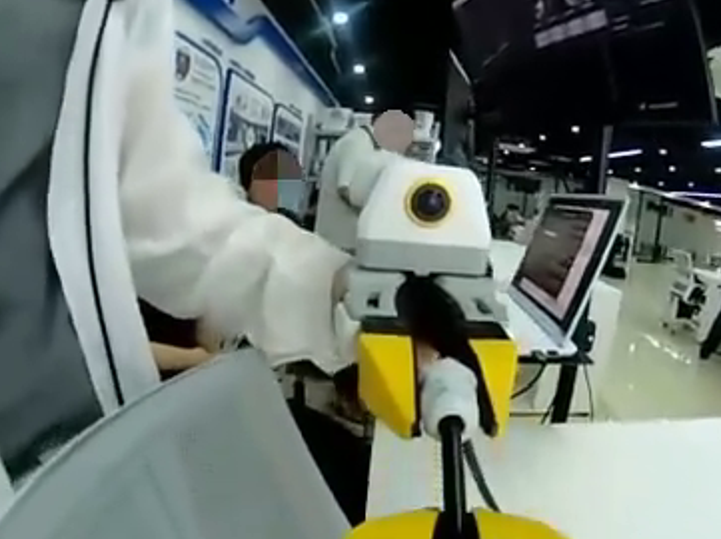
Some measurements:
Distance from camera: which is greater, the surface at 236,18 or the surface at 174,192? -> The surface at 236,18.
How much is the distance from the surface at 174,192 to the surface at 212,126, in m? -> About 2.32 m.
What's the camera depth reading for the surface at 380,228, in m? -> About 0.24 m.
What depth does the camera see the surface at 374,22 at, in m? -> About 3.47 m.
